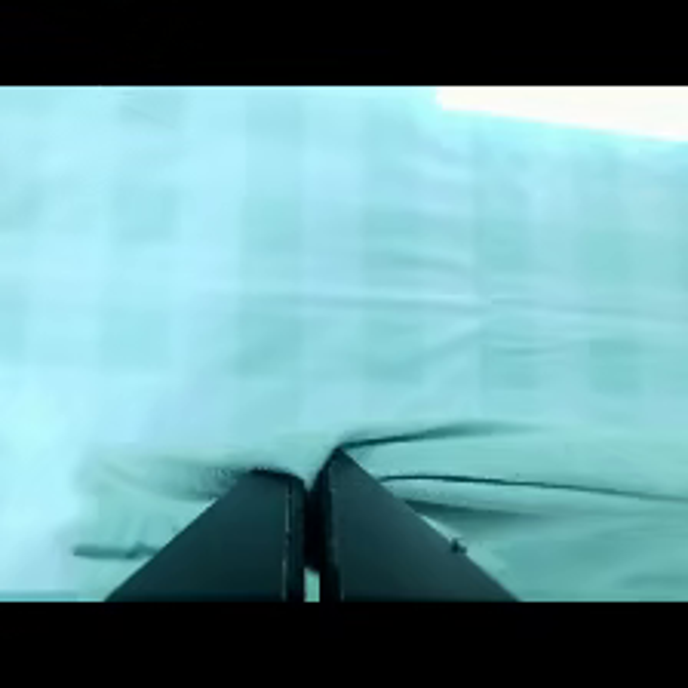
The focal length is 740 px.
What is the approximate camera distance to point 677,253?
494 mm

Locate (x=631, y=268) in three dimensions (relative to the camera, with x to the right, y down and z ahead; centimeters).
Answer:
(20.4, -5.7, 48.4)

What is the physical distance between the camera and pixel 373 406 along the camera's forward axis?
1.407 ft

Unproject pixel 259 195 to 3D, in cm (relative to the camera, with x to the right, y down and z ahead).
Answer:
(-3.6, -9.6, 43.8)

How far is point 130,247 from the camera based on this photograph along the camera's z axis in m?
0.416

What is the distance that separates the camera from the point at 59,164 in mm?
416

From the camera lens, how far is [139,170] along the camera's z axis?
1.395 feet

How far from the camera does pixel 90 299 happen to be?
1.333 ft

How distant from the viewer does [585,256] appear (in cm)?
47.9

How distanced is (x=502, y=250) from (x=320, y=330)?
13.1 centimetres

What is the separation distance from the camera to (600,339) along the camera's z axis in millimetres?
468

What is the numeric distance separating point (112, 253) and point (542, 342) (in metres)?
0.263

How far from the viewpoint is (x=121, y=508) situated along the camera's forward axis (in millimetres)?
387

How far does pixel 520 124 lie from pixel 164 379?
0.285m

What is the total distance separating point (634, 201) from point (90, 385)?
14.53 inches

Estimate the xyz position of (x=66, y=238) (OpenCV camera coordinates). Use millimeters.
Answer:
(-141, -66, 410)

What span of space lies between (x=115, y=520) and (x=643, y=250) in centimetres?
37.3

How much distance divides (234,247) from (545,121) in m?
0.228
